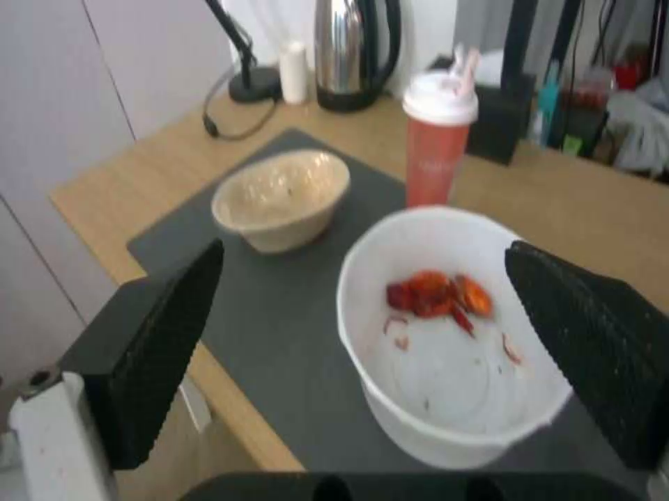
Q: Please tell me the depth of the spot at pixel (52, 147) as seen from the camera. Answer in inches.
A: about 40.8 in
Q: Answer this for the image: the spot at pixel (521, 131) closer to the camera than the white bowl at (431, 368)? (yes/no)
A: no
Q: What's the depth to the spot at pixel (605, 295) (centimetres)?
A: about 8.6 cm
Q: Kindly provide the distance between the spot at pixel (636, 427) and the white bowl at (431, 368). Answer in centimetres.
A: about 34.1 cm
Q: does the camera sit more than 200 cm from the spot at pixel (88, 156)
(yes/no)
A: no
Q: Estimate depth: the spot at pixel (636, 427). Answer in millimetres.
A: about 73 mm
